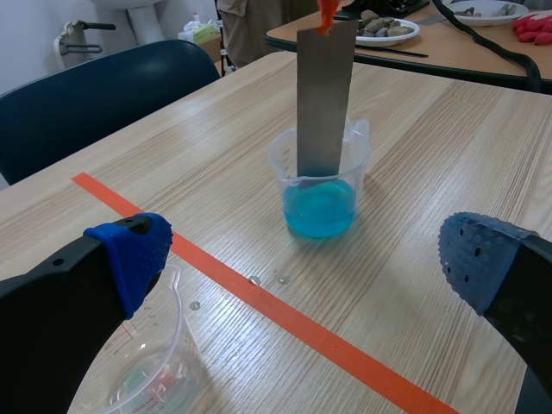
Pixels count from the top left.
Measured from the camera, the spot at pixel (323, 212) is 32 centimeters away.
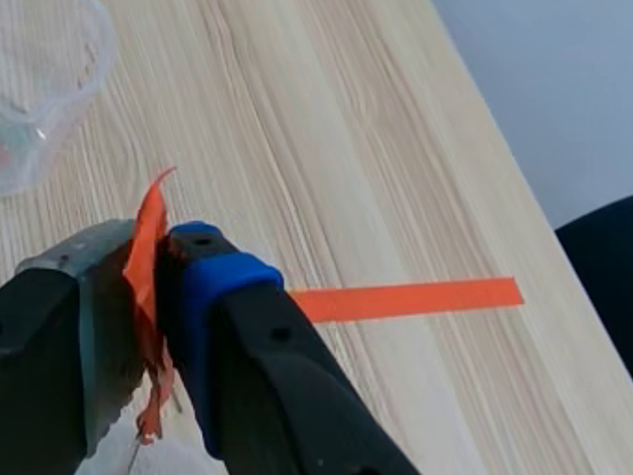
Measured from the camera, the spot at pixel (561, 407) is 47 centimeters away.
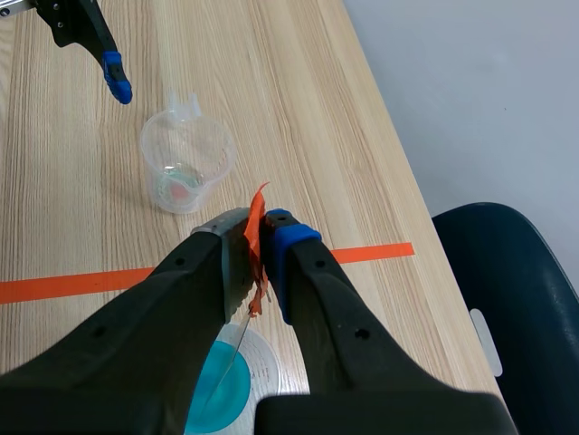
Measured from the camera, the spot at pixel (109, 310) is 7 centimeters away.
